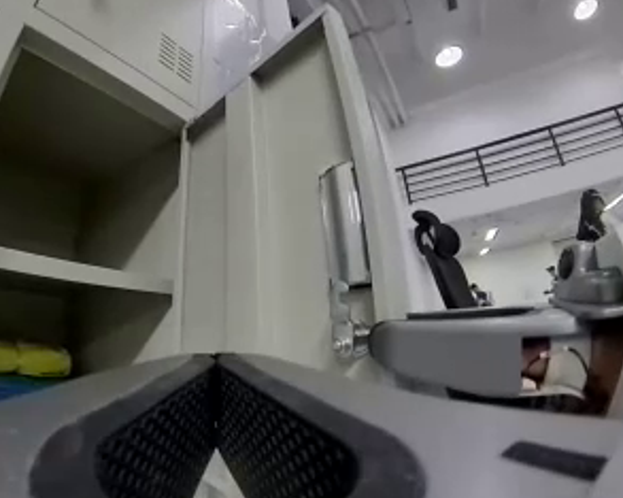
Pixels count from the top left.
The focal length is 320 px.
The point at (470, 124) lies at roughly 228.2 inches from the camera.
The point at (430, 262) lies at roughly 43.7 inches from the camera.
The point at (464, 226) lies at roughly 239.3 inches from the camera.
